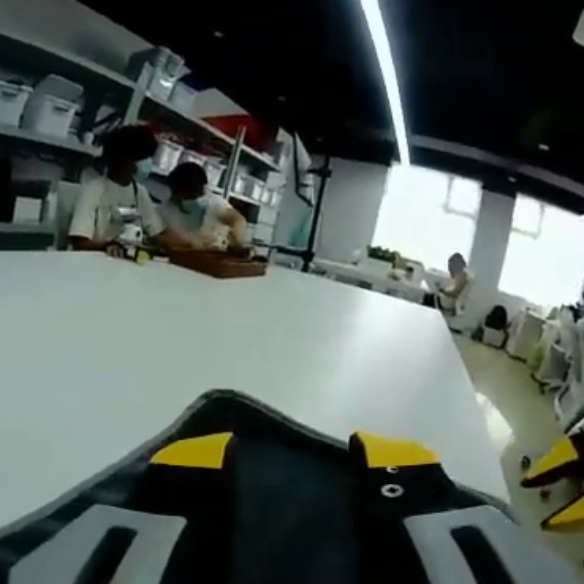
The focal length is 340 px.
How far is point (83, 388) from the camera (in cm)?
28.5
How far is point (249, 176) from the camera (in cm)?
383.8
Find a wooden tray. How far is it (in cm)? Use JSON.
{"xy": [211, 263], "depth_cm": 110.1}
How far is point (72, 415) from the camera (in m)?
0.238
